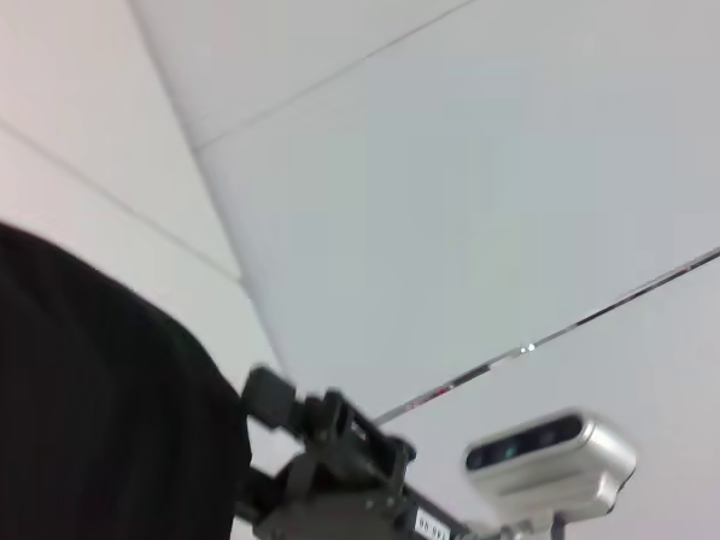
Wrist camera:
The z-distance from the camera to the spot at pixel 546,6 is 81.9 centimeters.
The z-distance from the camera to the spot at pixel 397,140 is 82.5 centimeters.
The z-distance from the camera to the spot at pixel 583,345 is 73.9 centimeters.
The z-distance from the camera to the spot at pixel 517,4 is 82.7 centimeters.
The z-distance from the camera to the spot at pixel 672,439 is 70.6 centimeters.
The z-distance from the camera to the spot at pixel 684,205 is 74.5 centimeters.
